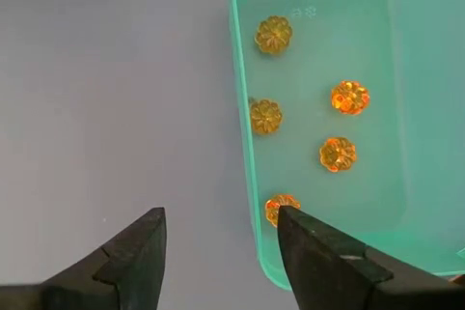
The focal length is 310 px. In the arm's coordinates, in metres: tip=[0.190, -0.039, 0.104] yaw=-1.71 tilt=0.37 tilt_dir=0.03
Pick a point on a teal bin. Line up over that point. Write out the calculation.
Teal bin: at (415, 201)
Spot straight below the gripper: (218, 201)
Offset right in the image: about 0.130 m
Offset up in the image: about 0.000 m
Image right, in the arm's axes = (cos(yaw), sin(yaw)) = (cos(-1.71), sin(-1.71)) = (-0.139, -0.990)
Image up, in the arm's axes = (-sin(yaw), cos(yaw)) = (0.990, -0.139)
Move = offset right * image right + offset up * image up = 0.130 * (-0.139, -0.990) + 0.000 * (0.990, -0.139) = (-0.018, -0.129) m
New position = tip + move = (0.190, -0.039) + (-0.018, -0.129) = (0.172, -0.168) m
Distance to move = sqrt((-0.018)^2 + (-0.129)^2) = 0.130 m
Lined up to begin with (within 0.02 m)? 0.130 >= 0.02, so no
